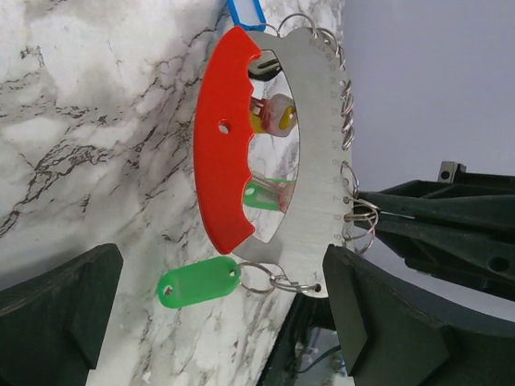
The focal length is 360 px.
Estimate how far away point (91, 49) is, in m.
0.143
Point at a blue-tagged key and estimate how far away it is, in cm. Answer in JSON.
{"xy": [245, 9], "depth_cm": 23.7}
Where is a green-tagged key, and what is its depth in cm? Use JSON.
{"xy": [208, 280], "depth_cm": 18.4}
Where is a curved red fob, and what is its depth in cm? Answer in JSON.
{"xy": [222, 130], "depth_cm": 17.4}
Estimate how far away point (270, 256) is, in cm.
17.1
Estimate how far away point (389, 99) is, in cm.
68.0
